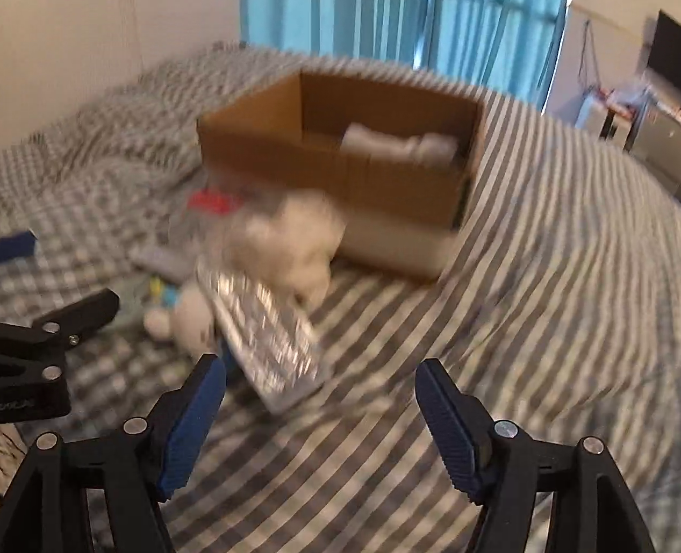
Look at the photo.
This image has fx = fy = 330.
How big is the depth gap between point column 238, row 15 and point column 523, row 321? 460 millimeters.
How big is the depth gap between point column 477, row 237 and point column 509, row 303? 60 millimeters.
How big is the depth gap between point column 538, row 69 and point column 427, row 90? 1231 millimeters.
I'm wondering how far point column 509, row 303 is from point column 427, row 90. 226 millimeters.
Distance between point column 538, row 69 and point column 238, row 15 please 1872 millimeters.
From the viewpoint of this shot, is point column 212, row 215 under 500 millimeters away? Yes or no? Yes.
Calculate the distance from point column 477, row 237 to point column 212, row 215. 230 millimeters.
